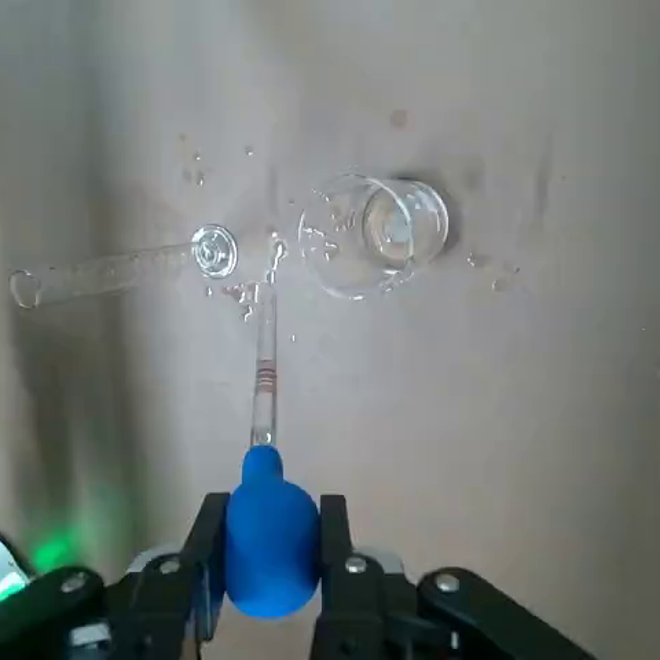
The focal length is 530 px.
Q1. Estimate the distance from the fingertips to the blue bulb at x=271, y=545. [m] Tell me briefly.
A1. Close to 0.027 meters.

